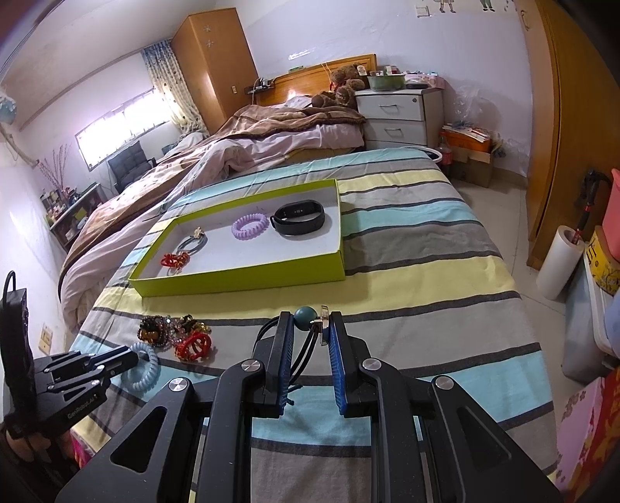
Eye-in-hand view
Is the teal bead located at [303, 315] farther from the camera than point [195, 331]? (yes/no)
No
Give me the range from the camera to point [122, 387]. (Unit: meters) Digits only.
0.166
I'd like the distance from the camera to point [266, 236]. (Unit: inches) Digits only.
11.6
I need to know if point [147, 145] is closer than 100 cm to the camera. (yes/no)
No
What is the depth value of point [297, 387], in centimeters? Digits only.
14.8
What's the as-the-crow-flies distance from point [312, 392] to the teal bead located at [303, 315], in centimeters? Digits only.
6.6
